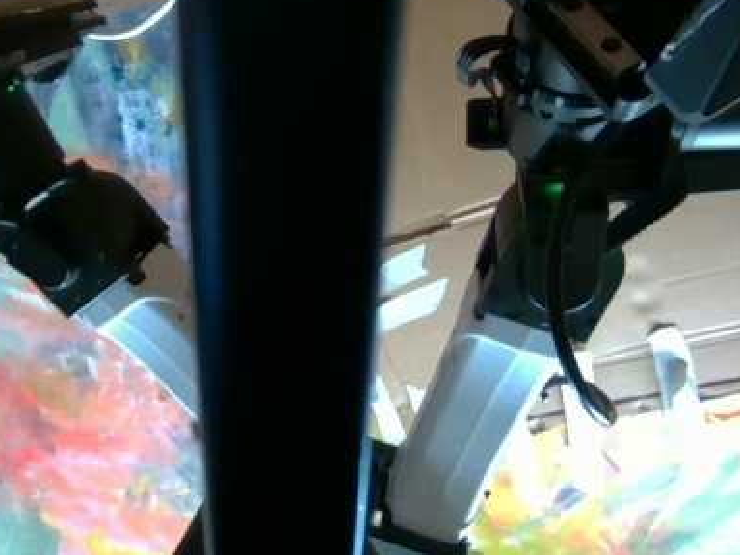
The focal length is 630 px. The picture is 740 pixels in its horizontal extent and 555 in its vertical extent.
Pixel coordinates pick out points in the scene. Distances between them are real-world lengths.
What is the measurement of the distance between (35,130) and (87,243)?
3.01 inches

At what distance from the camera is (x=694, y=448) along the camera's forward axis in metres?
1.14

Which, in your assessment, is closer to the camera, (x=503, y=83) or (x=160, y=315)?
(x=503, y=83)

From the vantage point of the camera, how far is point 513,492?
4.069 ft

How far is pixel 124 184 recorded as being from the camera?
392mm

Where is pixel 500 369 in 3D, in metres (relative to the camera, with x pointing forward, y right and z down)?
(0.358, 0.070, 0.051)

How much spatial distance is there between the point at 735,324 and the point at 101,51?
104.2cm

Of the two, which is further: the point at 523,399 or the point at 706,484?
the point at 706,484

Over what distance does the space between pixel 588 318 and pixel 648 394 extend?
0.86m

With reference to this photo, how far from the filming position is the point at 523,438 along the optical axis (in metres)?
1.17

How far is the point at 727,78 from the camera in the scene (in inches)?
6.99

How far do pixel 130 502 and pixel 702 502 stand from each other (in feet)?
3.89

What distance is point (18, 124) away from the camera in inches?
13.53

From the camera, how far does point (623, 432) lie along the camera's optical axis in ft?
3.73

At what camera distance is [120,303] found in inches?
14.41

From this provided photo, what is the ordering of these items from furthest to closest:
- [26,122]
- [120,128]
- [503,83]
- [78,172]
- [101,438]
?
[101,438] → [120,128] → [78,172] → [26,122] → [503,83]

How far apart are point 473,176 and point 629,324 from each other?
349mm

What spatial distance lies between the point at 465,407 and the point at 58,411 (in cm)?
120.0

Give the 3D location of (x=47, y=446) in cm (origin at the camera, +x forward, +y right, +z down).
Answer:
(135.5, -74.6, 39.1)

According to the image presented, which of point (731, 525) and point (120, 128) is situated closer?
point (120, 128)

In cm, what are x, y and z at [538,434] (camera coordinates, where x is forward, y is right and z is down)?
(116.2, 29.6, 28.1)

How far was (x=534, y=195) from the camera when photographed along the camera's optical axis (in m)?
0.31

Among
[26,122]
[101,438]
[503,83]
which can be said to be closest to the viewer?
[503,83]
